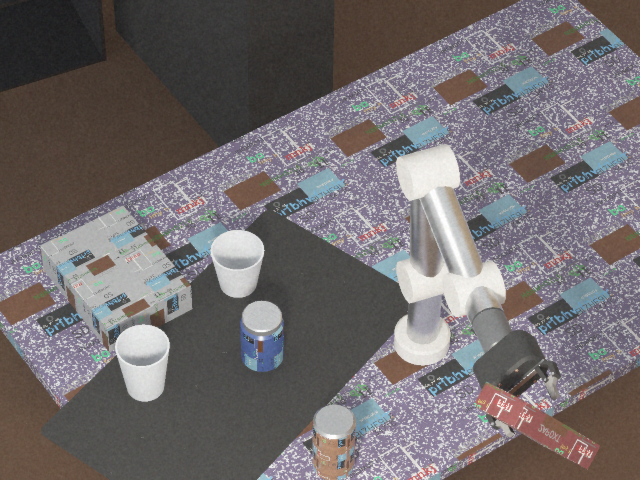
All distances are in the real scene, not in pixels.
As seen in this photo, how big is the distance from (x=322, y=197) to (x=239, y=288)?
271mm

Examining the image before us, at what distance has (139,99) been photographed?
5195 mm

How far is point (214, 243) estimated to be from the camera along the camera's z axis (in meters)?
3.73

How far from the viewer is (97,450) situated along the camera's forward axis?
3.56 metres

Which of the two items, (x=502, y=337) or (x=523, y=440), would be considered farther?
(x=523, y=440)

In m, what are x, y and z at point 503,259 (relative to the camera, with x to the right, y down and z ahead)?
(0.313, 0.033, 3.832)

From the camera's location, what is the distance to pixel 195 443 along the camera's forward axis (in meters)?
3.58

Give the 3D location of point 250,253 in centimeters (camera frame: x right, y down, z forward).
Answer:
(-11.7, 2.3, 377.4)

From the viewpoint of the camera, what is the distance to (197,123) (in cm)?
514.8

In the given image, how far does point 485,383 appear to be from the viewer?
10.576 ft

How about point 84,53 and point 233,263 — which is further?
point 84,53

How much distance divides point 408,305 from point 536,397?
257 mm

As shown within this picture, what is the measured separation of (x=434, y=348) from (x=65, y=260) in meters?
0.63

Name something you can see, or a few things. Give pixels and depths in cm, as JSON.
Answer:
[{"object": "box", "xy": [536, 425], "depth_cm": 317.6}]

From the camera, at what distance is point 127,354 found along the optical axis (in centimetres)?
361.7

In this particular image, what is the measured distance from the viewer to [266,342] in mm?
3605

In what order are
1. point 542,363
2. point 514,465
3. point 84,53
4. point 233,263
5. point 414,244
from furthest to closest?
point 84,53, point 514,465, point 233,263, point 414,244, point 542,363

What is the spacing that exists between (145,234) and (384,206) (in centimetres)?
42.9
